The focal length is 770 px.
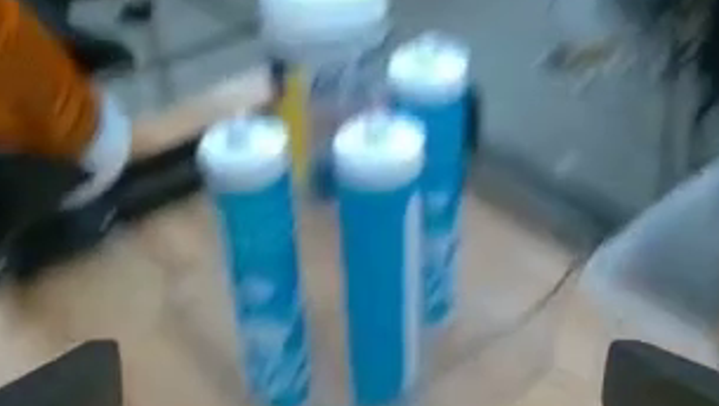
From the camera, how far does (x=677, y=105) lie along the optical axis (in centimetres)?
253.3

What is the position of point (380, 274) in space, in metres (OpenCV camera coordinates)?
(0.011, 0.041, 0.437)

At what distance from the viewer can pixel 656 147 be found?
2353mm

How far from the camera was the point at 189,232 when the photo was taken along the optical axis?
0.707 meters

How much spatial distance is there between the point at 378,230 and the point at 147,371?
10.11 inches

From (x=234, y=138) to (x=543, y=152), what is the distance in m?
2.064

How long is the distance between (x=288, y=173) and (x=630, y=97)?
2392 millimetres

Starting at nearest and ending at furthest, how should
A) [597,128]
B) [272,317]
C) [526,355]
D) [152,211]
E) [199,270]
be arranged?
[272,317] < [526,355] < [199,270] < [152,211] < [597,128]

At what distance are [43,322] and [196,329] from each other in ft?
0.435

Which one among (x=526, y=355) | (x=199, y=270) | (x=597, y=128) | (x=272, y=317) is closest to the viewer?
(x=272, y=317)

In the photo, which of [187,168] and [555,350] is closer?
[555,350]

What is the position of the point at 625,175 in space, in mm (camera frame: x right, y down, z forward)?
(753, -74, 2252)

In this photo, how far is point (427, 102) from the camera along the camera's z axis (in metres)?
0.466

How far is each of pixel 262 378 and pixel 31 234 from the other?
0.983 ft

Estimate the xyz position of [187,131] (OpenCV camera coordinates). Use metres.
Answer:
(-0.190, -0.078, 0.831)

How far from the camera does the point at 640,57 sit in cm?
280.4

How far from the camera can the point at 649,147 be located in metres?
2.355

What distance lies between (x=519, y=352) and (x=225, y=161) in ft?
0.971

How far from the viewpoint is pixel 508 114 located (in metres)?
2.533

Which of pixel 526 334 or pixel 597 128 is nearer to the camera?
pixel 526 334

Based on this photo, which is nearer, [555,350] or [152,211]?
[555,350]

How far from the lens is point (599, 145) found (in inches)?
93.55

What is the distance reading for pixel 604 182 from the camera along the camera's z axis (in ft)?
7.299
